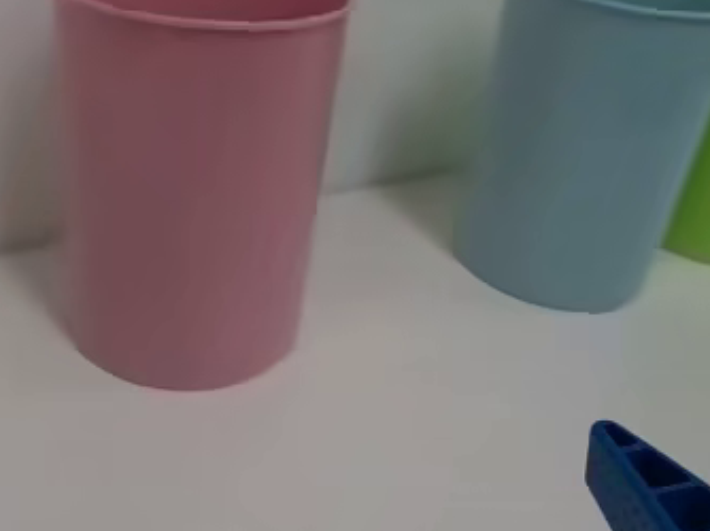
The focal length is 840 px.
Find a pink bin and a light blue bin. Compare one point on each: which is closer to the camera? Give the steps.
Pink bin: at (196, 126), depth: about 40.5 cm
Light blue bin: at (596, 109), depth: about 53.2 cm
Compare the depths: 40.5 < 53.2
Closer to the camera: pink bin
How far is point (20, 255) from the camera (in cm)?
60.0
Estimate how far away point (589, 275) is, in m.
0.588
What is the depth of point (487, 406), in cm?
50.4
